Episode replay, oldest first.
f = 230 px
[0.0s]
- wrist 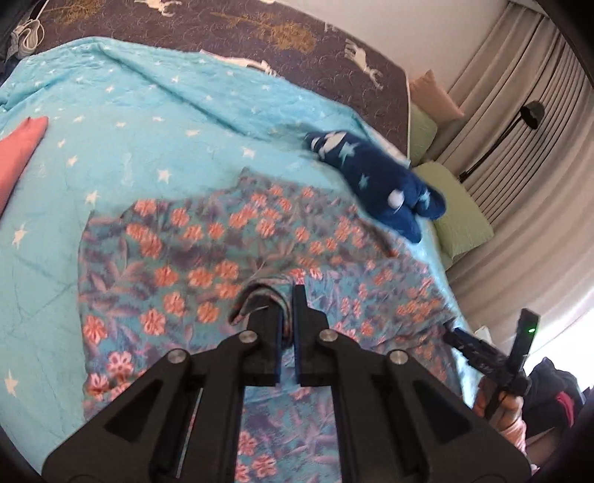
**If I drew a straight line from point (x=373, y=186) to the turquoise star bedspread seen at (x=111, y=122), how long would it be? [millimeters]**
440 millimetres.

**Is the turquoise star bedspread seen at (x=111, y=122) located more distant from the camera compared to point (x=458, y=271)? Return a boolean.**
False

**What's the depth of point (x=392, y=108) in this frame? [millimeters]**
856 millimetres.

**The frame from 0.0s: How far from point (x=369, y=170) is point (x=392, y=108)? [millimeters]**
765 millimetres.

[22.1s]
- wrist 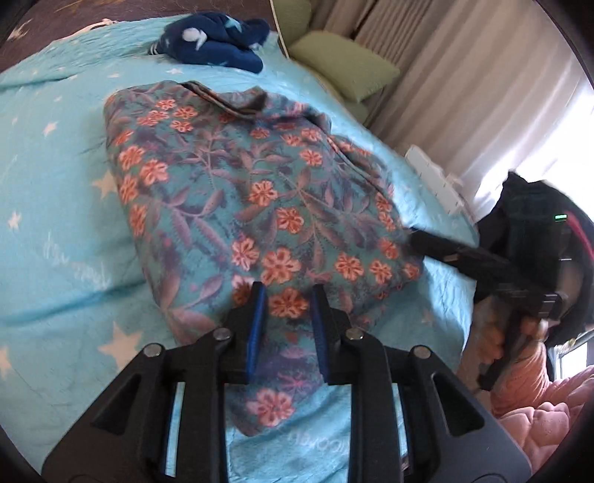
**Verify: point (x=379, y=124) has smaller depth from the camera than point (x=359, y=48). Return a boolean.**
False

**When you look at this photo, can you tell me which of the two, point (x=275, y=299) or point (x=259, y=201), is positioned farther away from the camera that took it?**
Point (x=259, y=201).

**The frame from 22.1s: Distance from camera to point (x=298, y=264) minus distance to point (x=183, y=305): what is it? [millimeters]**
32 millimetres.

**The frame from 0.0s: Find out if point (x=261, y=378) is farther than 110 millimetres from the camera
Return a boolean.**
False

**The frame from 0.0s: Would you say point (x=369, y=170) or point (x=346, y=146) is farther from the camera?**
Point (x=346, y=146).

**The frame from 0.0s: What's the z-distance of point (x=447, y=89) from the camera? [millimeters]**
1004 millimetres.

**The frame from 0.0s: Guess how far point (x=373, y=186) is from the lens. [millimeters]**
350 millimetres.

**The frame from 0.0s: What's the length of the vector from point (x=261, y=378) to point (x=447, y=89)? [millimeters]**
1761 millimetres.

